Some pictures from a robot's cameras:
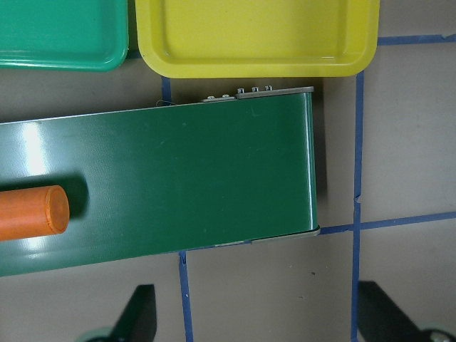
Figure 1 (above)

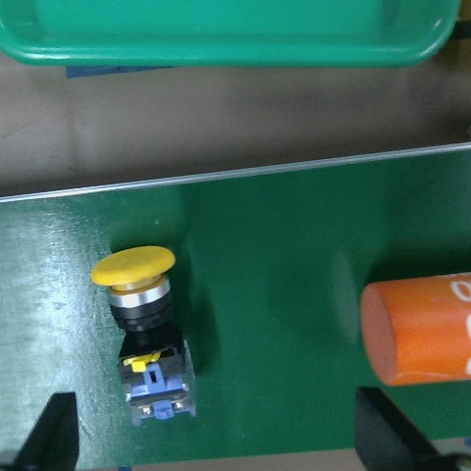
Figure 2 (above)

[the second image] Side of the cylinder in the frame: right.
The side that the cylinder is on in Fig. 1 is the left.
